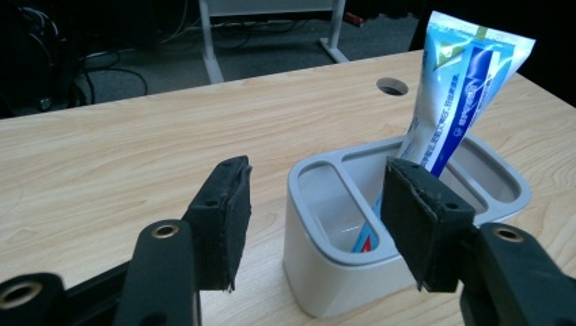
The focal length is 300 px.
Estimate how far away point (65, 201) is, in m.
0.284
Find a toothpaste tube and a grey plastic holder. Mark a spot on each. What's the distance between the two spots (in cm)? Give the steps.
Toothpaste tube: pixel (474, 55), depth ≈ 16.0 cm
Grey plastic holder: pixel (338, 277), depth ≈ 15.9 cm
Offset in the image plane ≈ 14.2 cm
Depth offset = 16.0 − 15.9 = 0.1 cm
Straight-line distance = √(offset in the image plane² + depth offset²) = √(14.2² + 0.1²) = 14.2 cm
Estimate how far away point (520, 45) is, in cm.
16.3
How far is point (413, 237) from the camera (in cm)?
8.1
